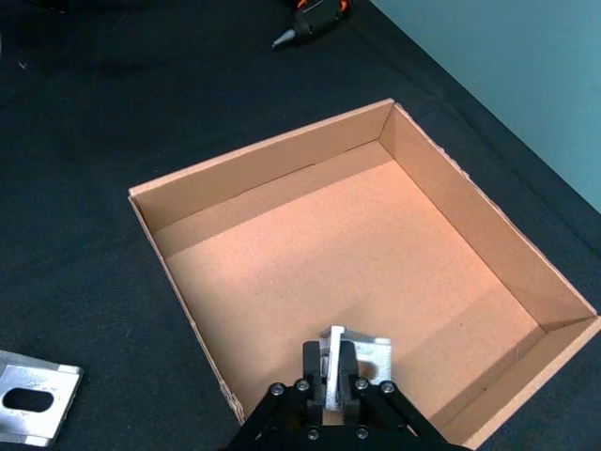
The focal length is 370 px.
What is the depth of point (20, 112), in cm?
26.9
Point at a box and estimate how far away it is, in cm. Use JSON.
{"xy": [343, 220], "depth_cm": 26.7}
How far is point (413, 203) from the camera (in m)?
0.286
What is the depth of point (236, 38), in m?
0.356
